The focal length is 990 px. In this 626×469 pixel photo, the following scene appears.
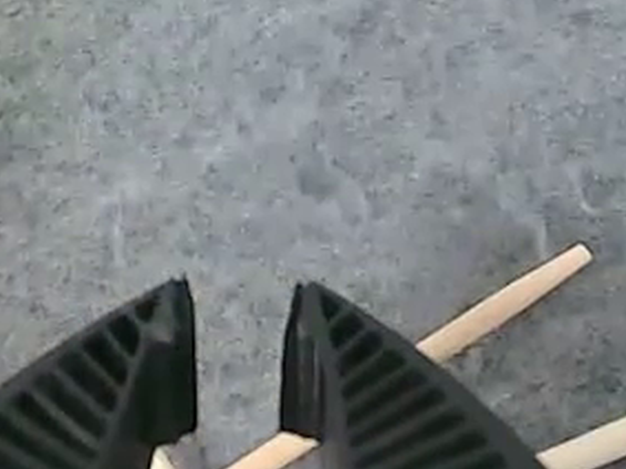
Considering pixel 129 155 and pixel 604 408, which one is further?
pixel 129 155

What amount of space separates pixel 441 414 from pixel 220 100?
0.517 ft

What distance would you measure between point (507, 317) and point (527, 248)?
1.6cm

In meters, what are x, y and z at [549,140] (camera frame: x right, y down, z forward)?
(0.051, -0.020, 0.216)

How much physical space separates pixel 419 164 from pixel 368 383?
0.386 feet

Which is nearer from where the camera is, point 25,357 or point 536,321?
point 536,321

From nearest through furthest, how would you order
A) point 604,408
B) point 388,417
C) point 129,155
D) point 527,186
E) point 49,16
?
point 388,417
point 604,408
point 527,186
point 129,155
point 49,16

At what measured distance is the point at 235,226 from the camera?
0.23 meters

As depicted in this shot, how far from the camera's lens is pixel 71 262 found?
0.785 feet

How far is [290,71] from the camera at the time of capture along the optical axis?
0.809 feet

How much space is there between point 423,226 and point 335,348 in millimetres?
101

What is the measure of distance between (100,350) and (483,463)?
0.145 ft

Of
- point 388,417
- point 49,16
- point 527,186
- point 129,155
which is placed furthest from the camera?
point 49,16

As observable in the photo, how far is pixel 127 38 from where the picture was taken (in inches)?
10.65

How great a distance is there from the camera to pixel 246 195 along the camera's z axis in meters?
0.23

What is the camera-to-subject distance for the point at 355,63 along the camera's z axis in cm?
24.2

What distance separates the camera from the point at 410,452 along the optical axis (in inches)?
3.95

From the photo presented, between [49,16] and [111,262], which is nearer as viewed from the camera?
[111,262]

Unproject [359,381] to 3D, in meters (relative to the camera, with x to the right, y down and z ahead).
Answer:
(0.005, 0.016, 0.112)

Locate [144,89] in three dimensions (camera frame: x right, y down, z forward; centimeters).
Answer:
(-4.4, -3.8, 25.9)

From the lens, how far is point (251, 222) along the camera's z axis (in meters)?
0.23

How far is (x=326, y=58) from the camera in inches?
9.66

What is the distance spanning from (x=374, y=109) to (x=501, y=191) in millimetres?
38
